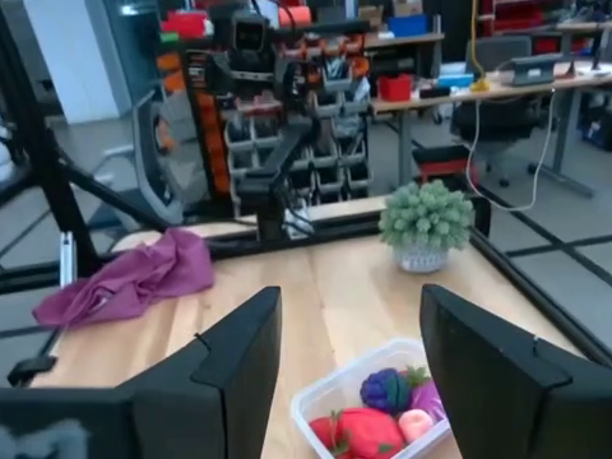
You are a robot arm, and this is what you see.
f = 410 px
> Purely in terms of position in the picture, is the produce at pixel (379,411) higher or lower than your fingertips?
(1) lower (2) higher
1
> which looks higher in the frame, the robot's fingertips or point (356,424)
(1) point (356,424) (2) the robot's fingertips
2
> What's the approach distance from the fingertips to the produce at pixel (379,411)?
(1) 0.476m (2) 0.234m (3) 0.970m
2
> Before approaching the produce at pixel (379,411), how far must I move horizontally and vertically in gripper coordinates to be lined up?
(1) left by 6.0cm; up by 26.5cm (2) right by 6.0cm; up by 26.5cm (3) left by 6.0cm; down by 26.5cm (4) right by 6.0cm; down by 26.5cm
4
